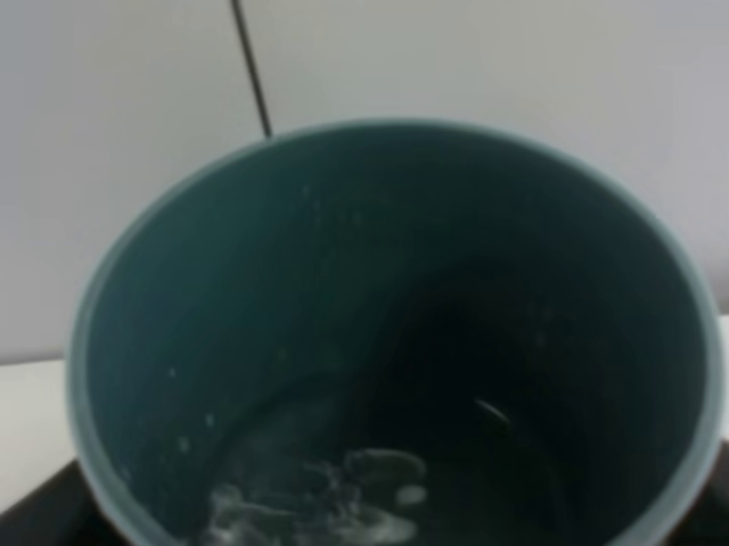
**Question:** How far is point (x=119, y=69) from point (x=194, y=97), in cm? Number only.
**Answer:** 3.6

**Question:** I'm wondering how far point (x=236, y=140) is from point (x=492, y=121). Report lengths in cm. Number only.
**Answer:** 13.3

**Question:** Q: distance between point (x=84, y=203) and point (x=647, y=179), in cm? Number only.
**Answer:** 31.2

